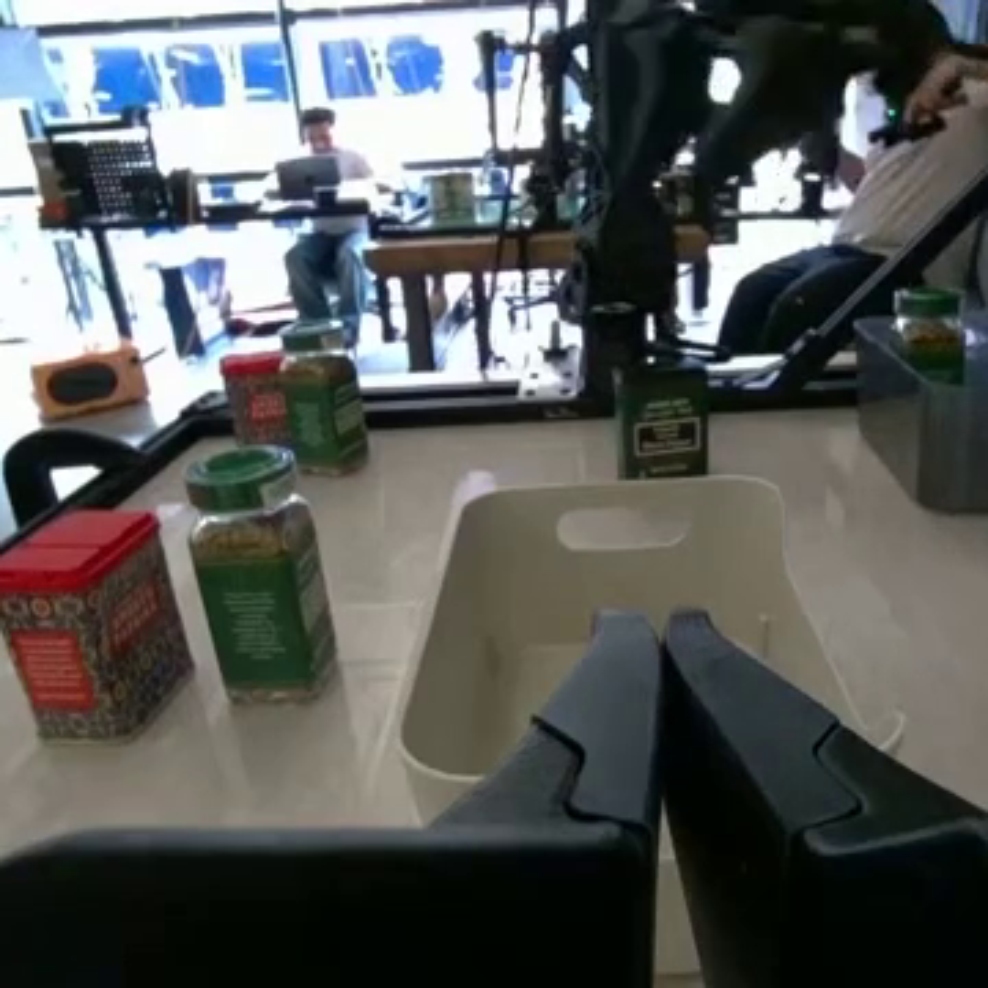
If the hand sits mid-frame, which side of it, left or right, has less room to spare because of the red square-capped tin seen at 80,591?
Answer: left
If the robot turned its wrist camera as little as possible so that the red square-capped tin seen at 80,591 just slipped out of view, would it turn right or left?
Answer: right
